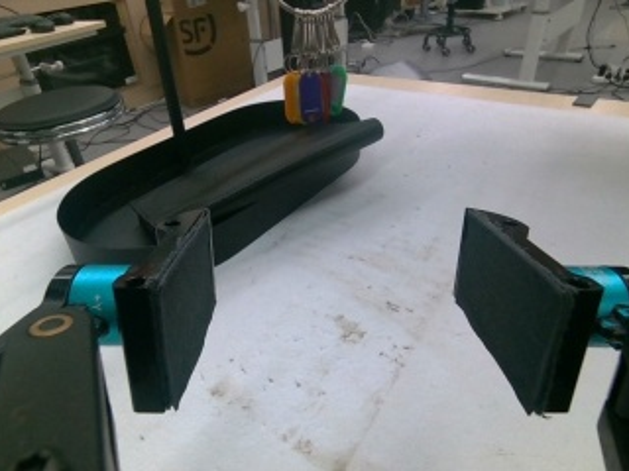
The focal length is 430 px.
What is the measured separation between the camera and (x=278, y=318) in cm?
24.7

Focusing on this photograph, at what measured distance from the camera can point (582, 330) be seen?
0.237 feet

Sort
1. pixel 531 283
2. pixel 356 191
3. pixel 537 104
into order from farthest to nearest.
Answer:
1. pixel 537 104
2. pixel 356 191
3. pixel 531 283

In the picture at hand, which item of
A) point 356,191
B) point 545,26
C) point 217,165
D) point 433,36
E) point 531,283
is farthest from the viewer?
point 433,36

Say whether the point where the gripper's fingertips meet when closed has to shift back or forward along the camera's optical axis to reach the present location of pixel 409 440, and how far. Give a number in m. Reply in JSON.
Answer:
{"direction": "forward", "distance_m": 0.070}

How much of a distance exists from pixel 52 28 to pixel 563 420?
163.6 centimetres

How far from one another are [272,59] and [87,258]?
81.84 inches

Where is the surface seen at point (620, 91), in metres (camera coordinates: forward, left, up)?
(2.266, -1.589, 0.754)

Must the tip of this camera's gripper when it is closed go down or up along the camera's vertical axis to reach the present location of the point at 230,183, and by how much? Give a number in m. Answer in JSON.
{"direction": "up", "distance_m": 0.043}

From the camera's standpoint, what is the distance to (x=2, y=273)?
29.8cm

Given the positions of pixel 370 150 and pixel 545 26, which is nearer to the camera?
pixel 370 150

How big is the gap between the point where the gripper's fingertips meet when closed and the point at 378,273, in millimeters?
165

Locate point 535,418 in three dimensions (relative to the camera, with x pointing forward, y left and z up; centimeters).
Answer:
(18.9, -9.7, -8.1)

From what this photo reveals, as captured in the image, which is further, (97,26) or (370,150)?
(97,26)

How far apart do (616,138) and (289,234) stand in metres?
0.334

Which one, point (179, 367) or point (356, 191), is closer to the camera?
point (179, 367)

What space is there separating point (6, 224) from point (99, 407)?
38.6 cm

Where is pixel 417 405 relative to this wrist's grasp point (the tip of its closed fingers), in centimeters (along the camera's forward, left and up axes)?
(8.3, -4.2, -7.1)

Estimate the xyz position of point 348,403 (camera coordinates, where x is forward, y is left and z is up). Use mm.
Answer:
(200, -16, -79)

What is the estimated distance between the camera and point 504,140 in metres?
0.428

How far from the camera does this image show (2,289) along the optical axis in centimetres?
28.2

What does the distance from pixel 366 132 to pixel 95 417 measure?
12.12 inches

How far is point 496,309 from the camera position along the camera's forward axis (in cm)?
9.1

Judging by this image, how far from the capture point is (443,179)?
1.212 feet

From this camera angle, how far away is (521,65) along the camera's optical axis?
270.1 cm

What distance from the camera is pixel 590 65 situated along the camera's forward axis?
2.663m

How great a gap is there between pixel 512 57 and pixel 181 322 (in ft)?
10.845
